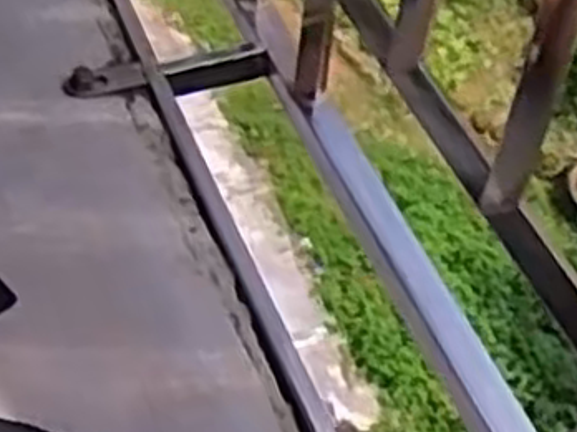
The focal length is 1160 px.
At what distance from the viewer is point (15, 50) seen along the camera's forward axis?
2.367 feet

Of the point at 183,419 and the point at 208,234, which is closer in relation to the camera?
the point at 183,419

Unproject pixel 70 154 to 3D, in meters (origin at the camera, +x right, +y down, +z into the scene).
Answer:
(-0.127, -0.036, 0.673)

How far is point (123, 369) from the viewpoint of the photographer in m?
0.565

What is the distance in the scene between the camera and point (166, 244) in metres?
0.625

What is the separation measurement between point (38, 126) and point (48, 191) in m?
0.053

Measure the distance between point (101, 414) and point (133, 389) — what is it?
0.072ft

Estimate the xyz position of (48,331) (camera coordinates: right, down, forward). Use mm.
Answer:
(-120, 58, 577)

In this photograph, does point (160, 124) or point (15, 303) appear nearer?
point (15, 303)

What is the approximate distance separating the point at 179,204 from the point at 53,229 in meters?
0.073

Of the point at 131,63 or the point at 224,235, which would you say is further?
the point at 131,63

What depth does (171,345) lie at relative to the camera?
579 millimetres

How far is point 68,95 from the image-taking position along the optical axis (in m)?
0.699

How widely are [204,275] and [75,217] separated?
3.17 inches

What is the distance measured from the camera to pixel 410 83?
0.587 meters

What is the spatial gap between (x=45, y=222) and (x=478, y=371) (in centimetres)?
24.6

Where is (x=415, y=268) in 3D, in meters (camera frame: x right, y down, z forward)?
(0.070, 0.029, 0.642)

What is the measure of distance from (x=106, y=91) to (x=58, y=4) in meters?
0.097

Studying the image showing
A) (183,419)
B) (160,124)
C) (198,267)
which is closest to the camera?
(183,419)

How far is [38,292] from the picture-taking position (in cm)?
59.1

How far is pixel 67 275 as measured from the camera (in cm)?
59.7

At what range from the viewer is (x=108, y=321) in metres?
0.584

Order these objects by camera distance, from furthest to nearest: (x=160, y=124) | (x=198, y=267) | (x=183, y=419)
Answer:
(x=160, y=124), (x=198, y=267), (x=183, y=419)
